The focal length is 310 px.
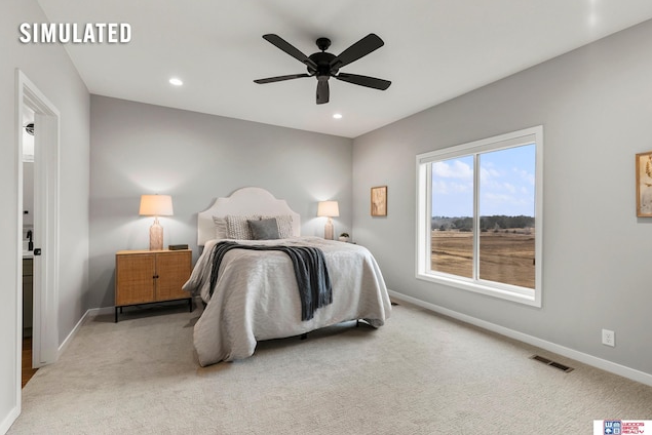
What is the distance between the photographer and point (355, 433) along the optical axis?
1.77m

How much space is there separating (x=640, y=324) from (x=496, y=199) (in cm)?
167

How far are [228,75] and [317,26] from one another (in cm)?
131

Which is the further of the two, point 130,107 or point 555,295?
point 130,107

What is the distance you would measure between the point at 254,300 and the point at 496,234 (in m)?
2.82

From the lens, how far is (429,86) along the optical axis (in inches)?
141

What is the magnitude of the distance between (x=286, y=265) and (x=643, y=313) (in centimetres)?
284

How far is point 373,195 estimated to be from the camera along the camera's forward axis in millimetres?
5329

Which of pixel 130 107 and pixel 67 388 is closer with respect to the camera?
pixel 67 388

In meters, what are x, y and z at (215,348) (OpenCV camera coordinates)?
(-0.92, 1.09, 2.59)

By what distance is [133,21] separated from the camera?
8.01 feet

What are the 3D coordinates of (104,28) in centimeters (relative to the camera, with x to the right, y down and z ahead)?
(-183, -157, 257)

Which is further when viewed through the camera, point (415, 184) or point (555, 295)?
point (415, 184)

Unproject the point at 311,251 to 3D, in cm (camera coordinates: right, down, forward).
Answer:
(-14, 34, 311)

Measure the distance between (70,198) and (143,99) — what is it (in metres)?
1.70

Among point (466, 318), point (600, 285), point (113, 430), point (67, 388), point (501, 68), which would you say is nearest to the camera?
point (113, 430)

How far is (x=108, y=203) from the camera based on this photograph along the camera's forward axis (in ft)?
13.2

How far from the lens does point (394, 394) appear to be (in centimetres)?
216

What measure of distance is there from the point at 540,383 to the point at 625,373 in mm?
732

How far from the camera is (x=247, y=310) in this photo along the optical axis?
2.65 metres

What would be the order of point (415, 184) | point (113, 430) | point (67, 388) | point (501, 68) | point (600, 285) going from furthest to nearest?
point (415, 184) → point (501, 68) → point (600, 285) → point (67, 388) → point (113, 430)

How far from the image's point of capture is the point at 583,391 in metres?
2.22

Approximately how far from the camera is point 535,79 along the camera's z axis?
304 centimetres
